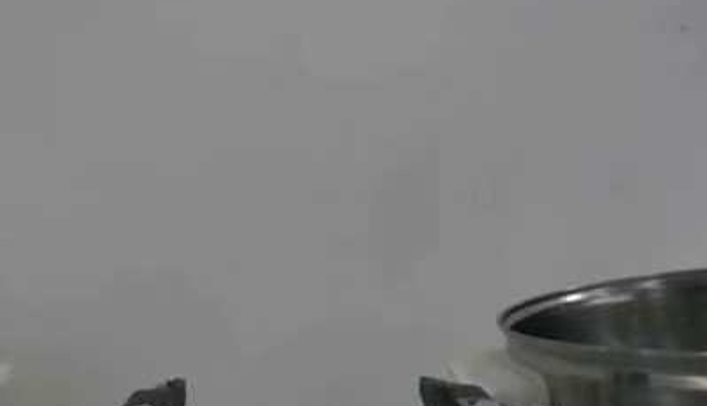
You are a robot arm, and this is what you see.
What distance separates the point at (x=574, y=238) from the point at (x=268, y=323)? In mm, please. about 366 mm
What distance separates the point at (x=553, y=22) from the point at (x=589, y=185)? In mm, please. about 187 mm
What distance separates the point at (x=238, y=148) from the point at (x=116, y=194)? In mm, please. about 164 mm
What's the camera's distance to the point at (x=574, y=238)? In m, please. about 0.696 m
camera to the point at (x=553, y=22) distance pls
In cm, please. about 70.6 cm
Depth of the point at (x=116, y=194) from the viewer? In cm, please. about 69.3 cm
